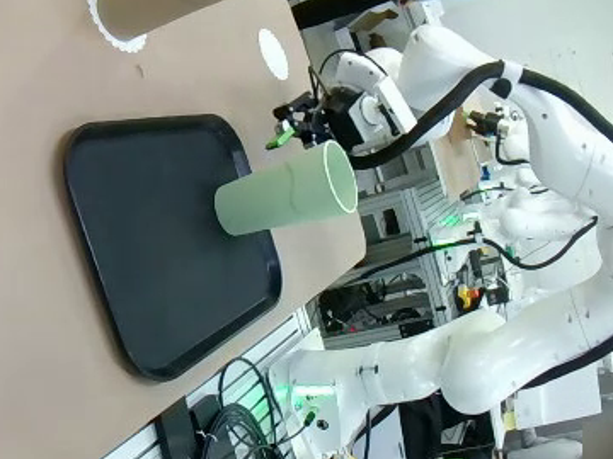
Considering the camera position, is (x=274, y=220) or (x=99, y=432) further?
(x=274, y=220)

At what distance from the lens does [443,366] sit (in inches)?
38.83

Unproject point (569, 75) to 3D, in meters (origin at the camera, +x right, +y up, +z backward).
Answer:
(2.202, 1.308, -4.736)

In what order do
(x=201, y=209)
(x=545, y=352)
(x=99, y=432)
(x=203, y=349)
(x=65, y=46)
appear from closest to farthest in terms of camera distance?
(x=99, y=432) < (x=65, y=46) < (x=203, y=349) < (x=201, y=209) < (x=545, y=352)

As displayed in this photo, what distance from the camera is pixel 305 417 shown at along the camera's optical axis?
1060 millimetres

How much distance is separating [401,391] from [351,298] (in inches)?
75.12

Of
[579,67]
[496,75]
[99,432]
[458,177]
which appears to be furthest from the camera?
[579,67]

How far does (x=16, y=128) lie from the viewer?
496mm

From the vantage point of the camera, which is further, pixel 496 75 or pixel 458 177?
pixel 458 177

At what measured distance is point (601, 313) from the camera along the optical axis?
82.3 cm

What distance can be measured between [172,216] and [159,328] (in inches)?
5.22

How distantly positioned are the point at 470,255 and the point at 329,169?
210.0cm

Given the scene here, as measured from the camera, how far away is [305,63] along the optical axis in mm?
1184

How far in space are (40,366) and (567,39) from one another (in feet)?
16.737

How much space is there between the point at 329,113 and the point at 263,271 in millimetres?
229

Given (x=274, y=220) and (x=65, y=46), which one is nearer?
(x=65, y=46)

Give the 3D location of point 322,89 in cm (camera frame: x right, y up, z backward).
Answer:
(2.5, 19.6, -84.8)

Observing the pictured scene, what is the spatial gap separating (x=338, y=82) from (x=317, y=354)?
1.753ft

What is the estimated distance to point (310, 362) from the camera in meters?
1.120

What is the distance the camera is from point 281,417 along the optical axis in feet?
3.425

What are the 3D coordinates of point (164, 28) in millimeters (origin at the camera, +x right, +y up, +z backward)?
(-176, 265, -757)

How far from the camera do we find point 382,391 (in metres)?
1.055

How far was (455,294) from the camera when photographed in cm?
265.8
